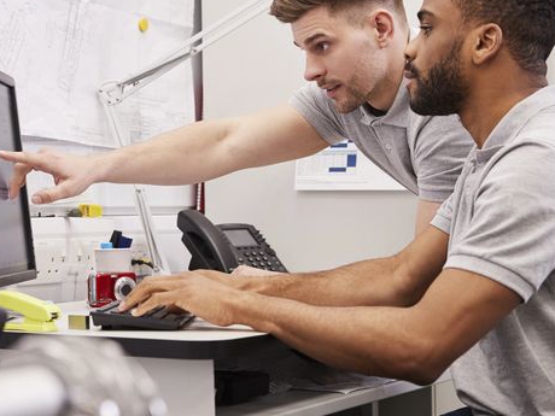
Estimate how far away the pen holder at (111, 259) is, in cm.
191.1
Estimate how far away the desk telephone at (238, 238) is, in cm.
208.2
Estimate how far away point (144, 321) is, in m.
1.405
